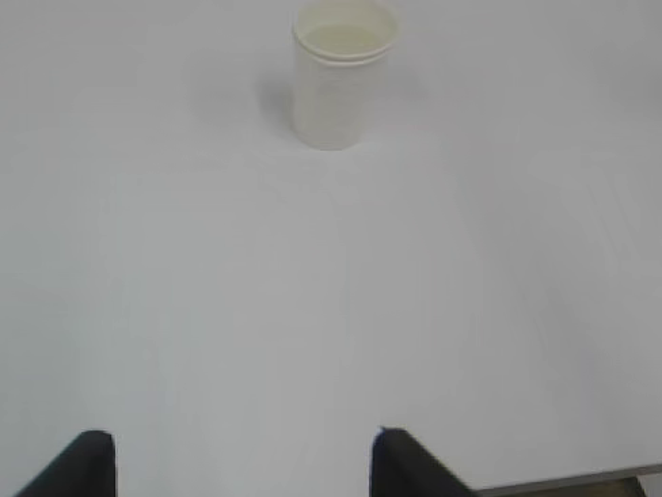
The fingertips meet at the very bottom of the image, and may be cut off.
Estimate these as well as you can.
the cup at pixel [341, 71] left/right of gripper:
right
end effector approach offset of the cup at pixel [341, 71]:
35.0 cm
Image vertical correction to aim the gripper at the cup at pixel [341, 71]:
up
